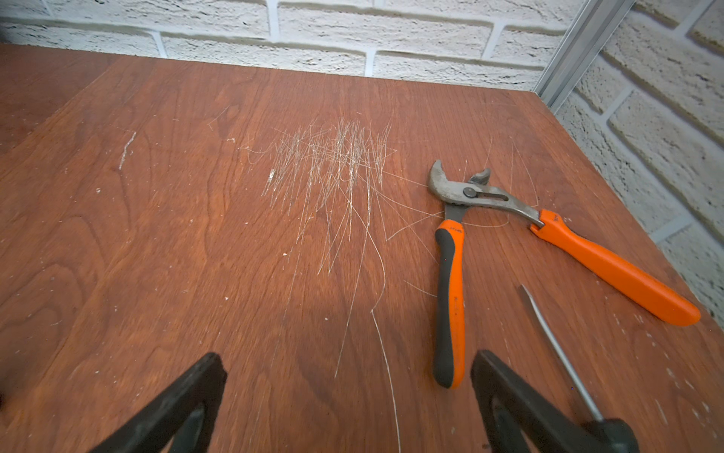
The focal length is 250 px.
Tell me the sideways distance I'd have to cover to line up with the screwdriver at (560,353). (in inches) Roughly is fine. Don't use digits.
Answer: right: five inches
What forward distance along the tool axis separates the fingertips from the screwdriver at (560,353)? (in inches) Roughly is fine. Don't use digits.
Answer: two inches
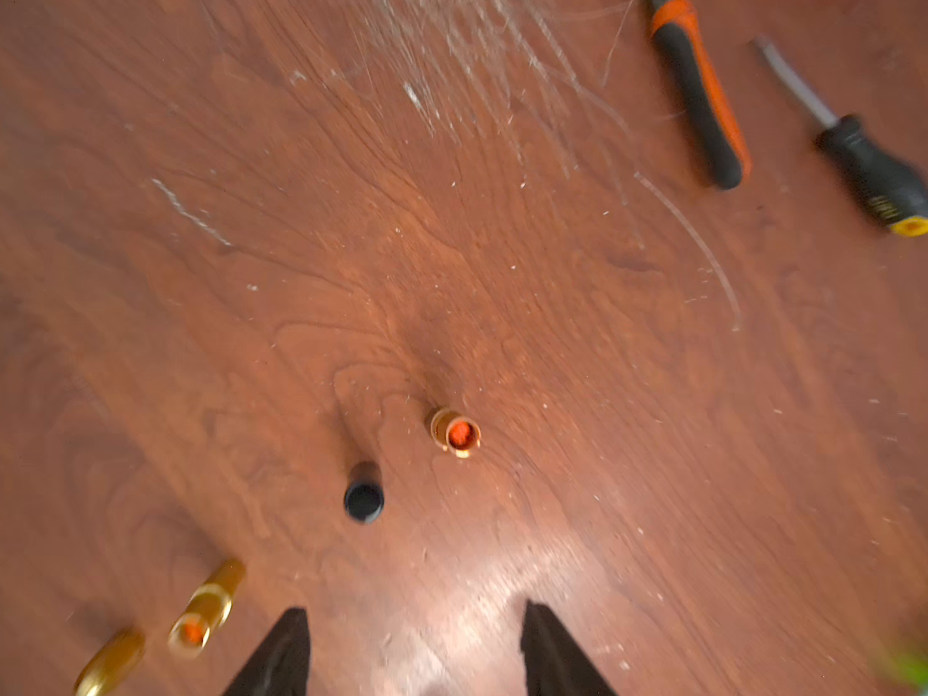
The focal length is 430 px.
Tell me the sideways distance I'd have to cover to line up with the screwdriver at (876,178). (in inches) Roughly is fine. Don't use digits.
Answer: right: twelve inches
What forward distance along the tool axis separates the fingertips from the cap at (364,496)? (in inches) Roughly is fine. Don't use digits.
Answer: four inches
